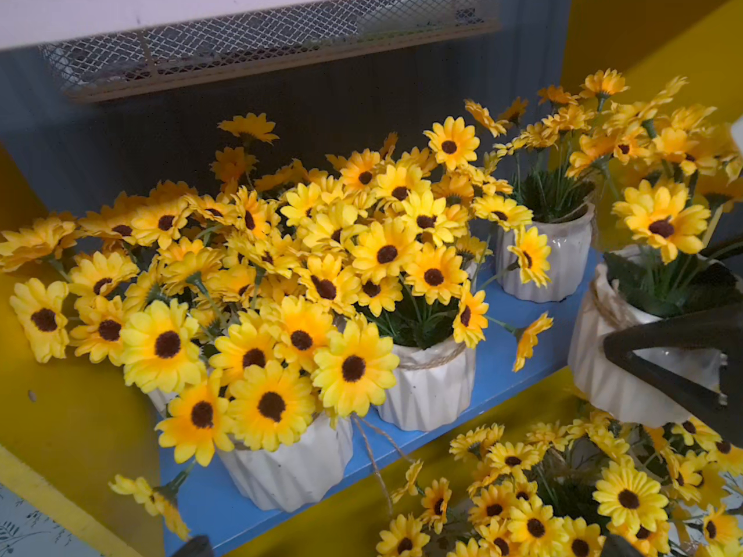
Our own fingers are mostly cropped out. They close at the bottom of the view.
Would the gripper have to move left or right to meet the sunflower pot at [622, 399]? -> Right
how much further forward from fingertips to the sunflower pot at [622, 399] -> 14.0 cm
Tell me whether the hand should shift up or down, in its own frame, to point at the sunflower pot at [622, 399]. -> Down
